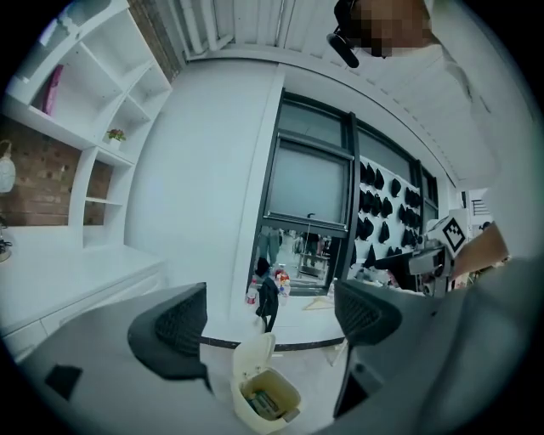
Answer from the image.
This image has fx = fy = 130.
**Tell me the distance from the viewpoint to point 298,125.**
Close to 50 inches.

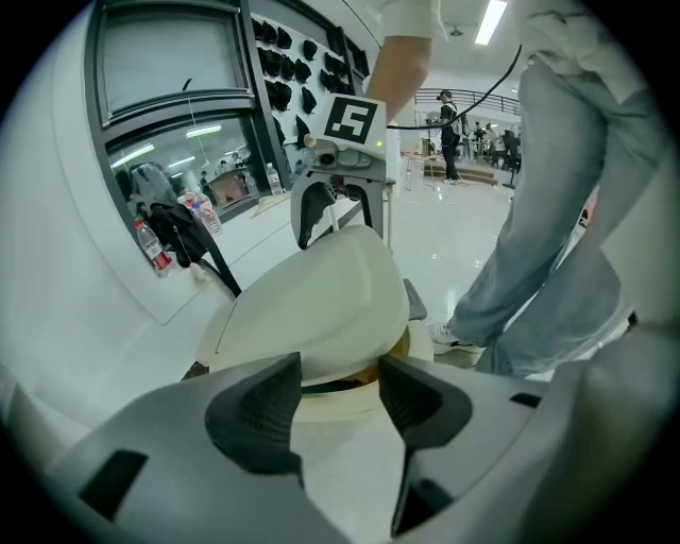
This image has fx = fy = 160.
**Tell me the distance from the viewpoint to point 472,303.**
Close to 15 inches.

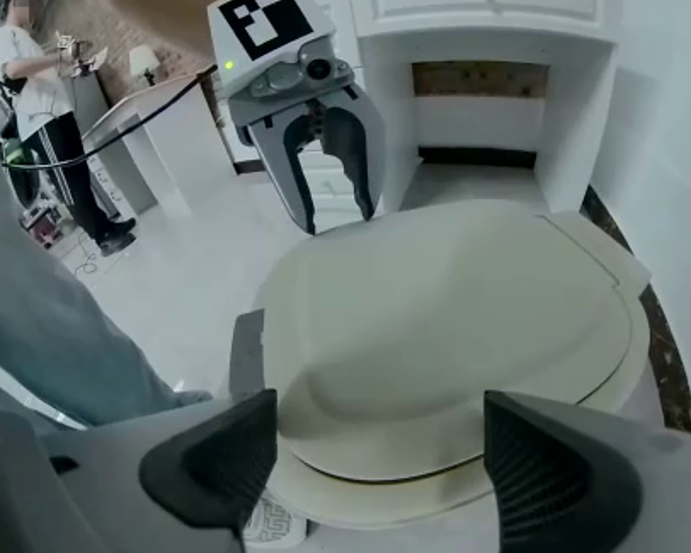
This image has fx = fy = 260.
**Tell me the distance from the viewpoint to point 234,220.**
Close to 53 inches.

